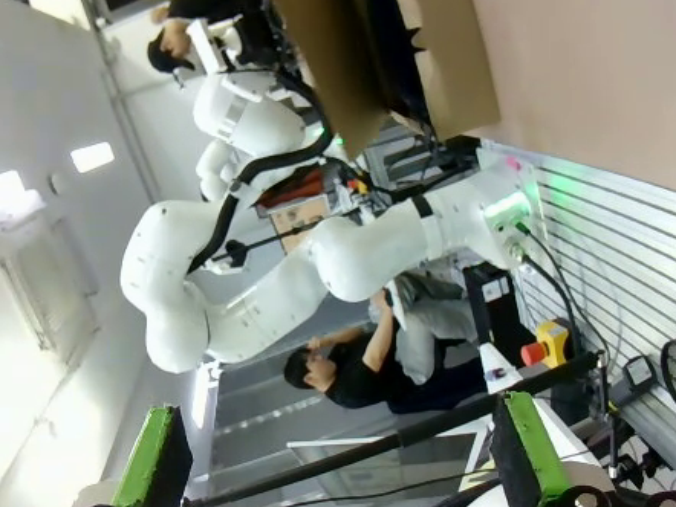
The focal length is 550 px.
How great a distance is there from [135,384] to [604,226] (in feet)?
11.550

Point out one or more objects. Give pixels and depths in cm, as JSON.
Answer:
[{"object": "box", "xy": [429, 17], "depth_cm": 56.5}]

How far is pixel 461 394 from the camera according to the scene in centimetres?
311.6

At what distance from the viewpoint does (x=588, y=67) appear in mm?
412

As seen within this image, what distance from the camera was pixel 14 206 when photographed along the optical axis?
2.712 metres

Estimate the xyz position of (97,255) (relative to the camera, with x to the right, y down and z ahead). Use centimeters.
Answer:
(-172.1, 0.7, 372.9)

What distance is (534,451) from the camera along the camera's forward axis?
0.353 feet

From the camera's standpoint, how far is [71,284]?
10.332ft

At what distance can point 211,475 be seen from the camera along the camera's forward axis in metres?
3.668

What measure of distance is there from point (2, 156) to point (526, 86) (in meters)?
3.092

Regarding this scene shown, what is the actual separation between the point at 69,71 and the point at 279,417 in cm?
342.9

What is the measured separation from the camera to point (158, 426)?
0.397 feet

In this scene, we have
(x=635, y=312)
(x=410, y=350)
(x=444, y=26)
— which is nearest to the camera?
(x=444, y=26)

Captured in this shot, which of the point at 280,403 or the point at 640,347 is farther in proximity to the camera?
the point at 280,403

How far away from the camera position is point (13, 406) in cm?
214.4

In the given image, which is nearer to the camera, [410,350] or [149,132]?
[410,350]

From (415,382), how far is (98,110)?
380.8 cm

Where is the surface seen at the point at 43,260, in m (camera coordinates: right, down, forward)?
(-1.689, 0.029, 2.891)
